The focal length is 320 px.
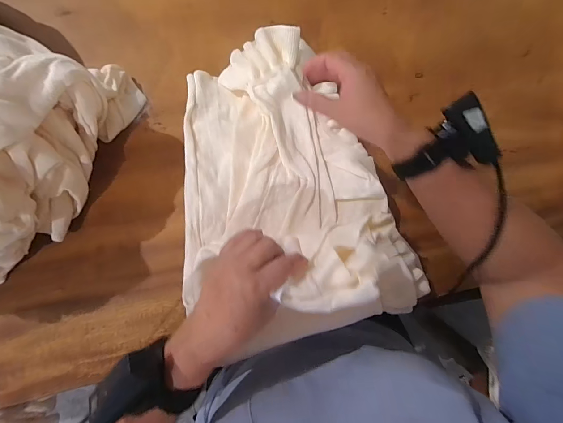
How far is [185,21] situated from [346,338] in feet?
1.750

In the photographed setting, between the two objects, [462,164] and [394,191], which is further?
[394,191]

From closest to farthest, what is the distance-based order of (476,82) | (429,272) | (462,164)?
1. (462,164)
2. (429,272)
3. (476,82)

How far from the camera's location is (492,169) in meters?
0.307

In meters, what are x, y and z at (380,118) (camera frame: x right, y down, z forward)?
(0.100, -0.095, 0.321)

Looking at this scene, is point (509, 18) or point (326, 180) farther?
point (509, 18)

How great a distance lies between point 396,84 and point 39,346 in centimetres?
59.0

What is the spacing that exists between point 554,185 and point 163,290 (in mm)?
543

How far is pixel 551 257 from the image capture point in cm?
29.2

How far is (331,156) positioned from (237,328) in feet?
0.844

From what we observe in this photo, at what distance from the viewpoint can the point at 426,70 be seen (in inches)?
18.89

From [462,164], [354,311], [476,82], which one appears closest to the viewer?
[462,164]

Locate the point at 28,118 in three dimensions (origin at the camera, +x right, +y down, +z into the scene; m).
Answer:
(-0.250, -0.091, 0.312)

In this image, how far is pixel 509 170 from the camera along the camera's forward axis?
458 millimetres

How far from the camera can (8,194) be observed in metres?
0.335

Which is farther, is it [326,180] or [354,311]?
[326,180]

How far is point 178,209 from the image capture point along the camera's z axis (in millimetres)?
427

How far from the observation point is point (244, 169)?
425 millimetres

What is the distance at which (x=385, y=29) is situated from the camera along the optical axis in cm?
49.1

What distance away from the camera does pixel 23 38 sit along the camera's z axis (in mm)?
340

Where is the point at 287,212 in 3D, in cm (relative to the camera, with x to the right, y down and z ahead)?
(0.9, 0.1, 41.9)

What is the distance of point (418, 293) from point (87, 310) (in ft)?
1.340

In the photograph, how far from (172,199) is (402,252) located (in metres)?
0.308
